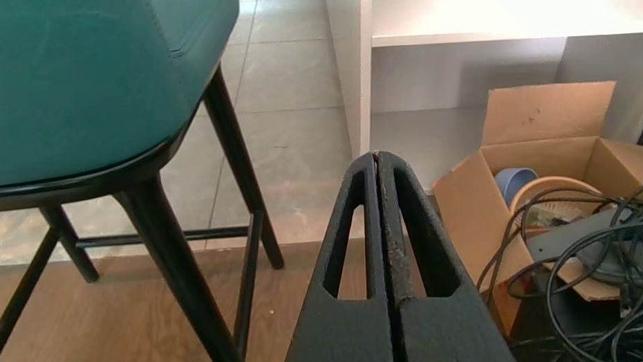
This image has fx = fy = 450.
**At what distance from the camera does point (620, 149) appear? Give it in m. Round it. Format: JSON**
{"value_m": 0.81}

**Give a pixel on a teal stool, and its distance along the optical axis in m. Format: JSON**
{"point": [33, 54], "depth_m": 0.26}

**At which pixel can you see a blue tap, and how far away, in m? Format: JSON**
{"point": null, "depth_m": null}

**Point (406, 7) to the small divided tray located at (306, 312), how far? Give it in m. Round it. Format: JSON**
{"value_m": null}

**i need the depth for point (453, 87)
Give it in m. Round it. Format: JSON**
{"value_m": 1.14}

